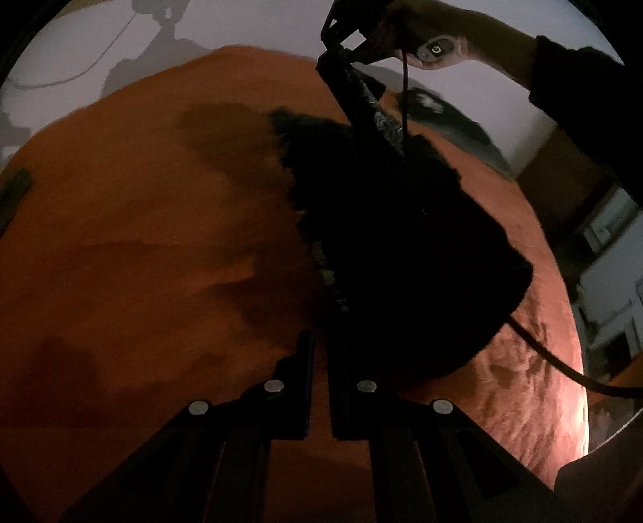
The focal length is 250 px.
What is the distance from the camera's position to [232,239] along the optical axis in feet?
0.752

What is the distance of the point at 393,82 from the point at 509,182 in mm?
770

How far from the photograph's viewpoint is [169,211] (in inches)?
8.84

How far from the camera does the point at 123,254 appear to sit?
0.600ft

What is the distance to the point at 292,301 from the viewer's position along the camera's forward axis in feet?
0.695

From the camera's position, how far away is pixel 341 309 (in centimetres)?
22.0

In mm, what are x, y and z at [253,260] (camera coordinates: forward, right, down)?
(223, -62, -10)

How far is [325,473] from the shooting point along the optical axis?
13.9 centimetres

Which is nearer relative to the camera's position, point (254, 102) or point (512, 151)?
point (254, 102)

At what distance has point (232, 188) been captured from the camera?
0.876 ft

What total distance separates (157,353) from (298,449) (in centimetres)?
12.9

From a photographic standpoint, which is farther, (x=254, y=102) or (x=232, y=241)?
(x=254, y=102)

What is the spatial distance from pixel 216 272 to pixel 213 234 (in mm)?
44

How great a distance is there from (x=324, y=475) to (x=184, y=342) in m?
0.148

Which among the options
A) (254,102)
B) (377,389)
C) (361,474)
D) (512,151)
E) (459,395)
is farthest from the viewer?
(512,151)

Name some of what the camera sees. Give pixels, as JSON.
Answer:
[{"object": "black cable", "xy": [563, 366]}]

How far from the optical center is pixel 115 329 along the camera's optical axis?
14.7 cm

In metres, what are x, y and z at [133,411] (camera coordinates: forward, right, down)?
(0.120, -0.139, 0.104)
